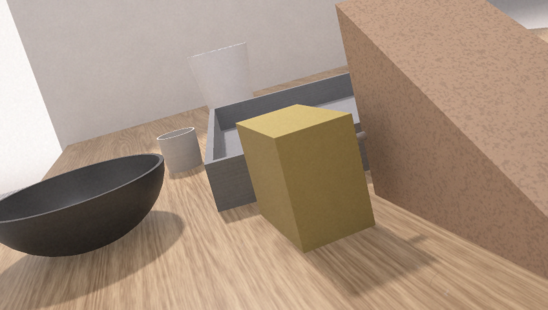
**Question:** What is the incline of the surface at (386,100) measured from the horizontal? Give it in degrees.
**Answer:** 90°

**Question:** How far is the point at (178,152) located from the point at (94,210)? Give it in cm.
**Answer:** 18.1 cm

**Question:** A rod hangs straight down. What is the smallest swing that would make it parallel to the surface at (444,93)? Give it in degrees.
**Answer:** 56°

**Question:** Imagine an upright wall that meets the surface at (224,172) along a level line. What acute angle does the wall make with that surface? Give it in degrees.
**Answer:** 0°

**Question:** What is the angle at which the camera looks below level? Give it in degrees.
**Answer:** 14°

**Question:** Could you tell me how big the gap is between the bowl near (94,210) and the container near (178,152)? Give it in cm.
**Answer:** 7.2 cm

